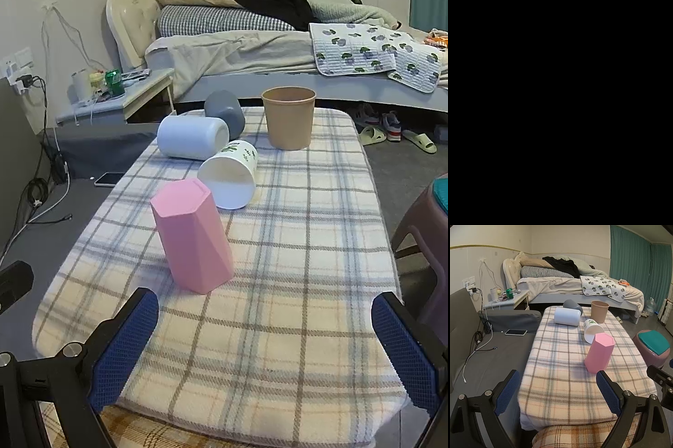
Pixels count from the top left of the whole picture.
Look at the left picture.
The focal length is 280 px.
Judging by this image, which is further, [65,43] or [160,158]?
[65,43]

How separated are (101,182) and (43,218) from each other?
0.747 feet

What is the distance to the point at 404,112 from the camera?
1.40 m

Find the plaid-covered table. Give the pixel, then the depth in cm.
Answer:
[289, 272], 27.6 cm

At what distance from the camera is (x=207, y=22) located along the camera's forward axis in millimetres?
1283

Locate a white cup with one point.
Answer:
(193, 137)

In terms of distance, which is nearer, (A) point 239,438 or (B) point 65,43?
(A) point 239,438

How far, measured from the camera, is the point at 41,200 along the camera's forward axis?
827mm

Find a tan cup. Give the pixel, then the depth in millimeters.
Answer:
[289, 117], 404 millimeters

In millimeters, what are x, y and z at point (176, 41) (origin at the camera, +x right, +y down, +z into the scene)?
(-289, -974, 1283)

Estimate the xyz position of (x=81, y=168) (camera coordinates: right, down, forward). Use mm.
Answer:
(-501, -184, 880)

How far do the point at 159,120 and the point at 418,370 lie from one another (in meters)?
1.48

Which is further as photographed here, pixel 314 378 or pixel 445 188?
pixel 445 188

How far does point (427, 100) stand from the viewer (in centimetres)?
106.0

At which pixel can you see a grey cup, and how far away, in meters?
[225,112], 0.458 meters

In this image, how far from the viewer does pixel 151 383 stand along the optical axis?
0.21 meters

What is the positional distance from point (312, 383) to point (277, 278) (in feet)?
0.36

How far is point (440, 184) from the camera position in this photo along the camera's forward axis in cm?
38.8

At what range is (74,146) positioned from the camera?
82.7cm

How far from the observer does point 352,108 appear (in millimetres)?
1460

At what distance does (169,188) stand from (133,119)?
40.81 inches

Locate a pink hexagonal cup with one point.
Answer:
[193,236]
